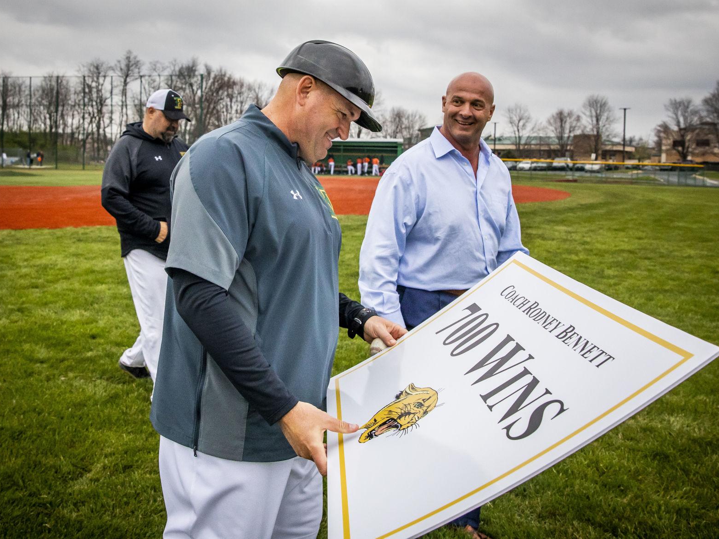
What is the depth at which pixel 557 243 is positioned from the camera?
518 inches

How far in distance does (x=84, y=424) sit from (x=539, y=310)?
12.7ft

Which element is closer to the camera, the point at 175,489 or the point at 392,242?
the point at 175,489

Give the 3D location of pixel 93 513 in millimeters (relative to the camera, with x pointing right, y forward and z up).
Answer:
(-1511, 3213, -1387)

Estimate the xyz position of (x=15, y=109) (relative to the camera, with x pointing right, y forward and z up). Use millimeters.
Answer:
(-29830, 49062, 13849)

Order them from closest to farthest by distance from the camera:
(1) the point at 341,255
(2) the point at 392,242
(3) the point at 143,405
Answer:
(2) the point at 392,242
(3) the point at 143,405
(1) the point at 341,255

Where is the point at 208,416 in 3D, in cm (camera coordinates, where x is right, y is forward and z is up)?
(-42, 157, -41)

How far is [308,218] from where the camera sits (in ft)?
5.26

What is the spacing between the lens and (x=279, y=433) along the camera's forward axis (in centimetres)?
164

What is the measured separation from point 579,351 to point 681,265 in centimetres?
1163

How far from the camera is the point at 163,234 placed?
168 inches

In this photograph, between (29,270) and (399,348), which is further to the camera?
(29,270)

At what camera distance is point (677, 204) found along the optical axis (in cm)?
2342

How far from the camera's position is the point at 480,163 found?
3143 mm

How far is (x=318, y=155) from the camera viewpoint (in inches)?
69.0

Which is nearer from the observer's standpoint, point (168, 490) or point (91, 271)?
point (168, 490)

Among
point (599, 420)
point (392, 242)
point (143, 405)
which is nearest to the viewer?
point (599, 420)

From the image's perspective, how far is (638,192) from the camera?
29772 mm

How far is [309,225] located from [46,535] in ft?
8.45

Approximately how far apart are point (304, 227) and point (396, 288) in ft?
4.58

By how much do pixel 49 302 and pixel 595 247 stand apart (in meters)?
11.1

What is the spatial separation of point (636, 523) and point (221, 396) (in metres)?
2.82

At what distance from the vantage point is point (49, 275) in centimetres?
889
